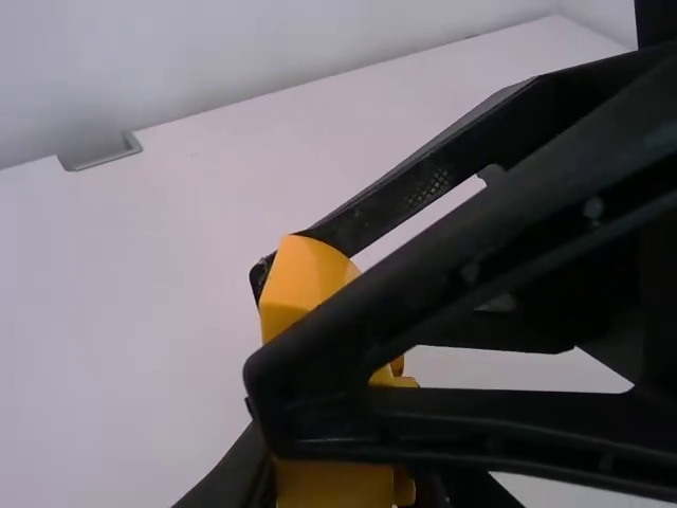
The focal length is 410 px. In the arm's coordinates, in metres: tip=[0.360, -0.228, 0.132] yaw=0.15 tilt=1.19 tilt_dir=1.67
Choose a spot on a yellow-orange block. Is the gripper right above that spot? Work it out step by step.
Yellow-orange block: at (303, 278)
Spot straight below the gripper: (349, 407)
Offset right in the image ~ -0.013 m
Offset up in the image ~ 0.009 m
Image right, in the arm's axes = (cos(yaw), sin(yaw)) = (cos(0.15), sin(0.15)) = (0.989, 0.149)
Image up, in the arm's axes = (-sin(yaw), cos(yaw)) = (-0.149, 0.989)
Move = offset right * image right + offset up * image up = -0.013 * (0.989, 0.149) + 0.009 * (-0.149, 0.989) = (-0.014, 0.007) m
Goal = tip + move = (0.360, -0.228) + (-0.014, 0.007) = (0.346, -0.221) m
Distance to move = sqrt((-0.014)**2 + 0.007**2) = 0.016 m
Lined up (within 0.02 m)? 0.016 < 0.02, so yes
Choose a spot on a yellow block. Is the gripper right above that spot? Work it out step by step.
Yellow block: at (333, 484)
Spot straight below the gripper: (349, 407)
Offset right in the image ~ -0.005 m
Offset up in the image ~ -0.018 m
Image right, in the arm's axes = (cos(yaw), sin(yaw)) = (cos(0.15), sin(0.15)) = (0.989, 0.149)
Image up, in the arm's axes = (-sin(yaw), cos(yaw)) = (-0.149, 0.989)
Move = offset right * image right + offset up * image up = -0.005 * (0.989, 0.149) + (-0.018) * (-0.149, 0.989) = (-0.002, -0.019) m
Goal = tip + move = (0.360, -0.228) + (-0.002, -0.019) = (0.358, -0.247) m
Distance to move = sqrt((-0.002)**2 + (-0.019)**2) = 0.019 m
Lined up (within 0.02 m)? 0.019 < 0.02, so yes
